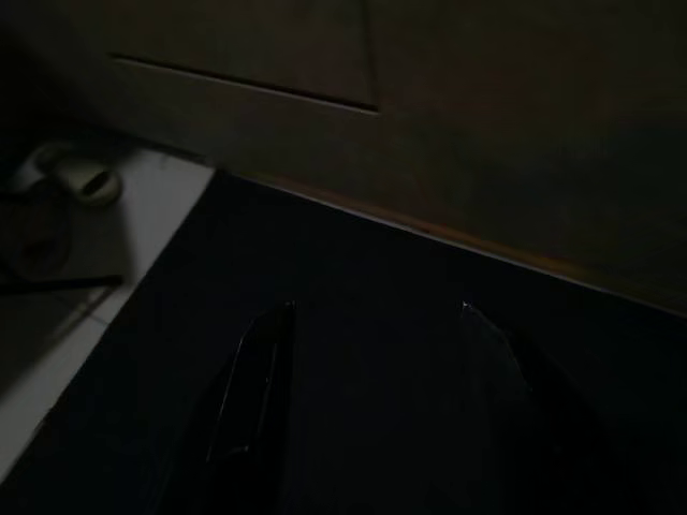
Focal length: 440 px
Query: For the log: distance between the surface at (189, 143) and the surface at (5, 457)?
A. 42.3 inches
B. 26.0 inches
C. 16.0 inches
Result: B.
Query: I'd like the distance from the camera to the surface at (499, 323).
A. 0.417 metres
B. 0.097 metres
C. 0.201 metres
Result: B.
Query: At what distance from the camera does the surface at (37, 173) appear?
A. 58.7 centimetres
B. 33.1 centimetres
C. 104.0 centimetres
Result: C.
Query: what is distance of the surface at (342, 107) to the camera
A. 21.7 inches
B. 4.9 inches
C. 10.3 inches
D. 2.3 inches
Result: A.
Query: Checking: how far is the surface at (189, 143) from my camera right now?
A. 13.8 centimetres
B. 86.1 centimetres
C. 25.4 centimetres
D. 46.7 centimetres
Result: B.
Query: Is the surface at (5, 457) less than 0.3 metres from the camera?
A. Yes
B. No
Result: B.
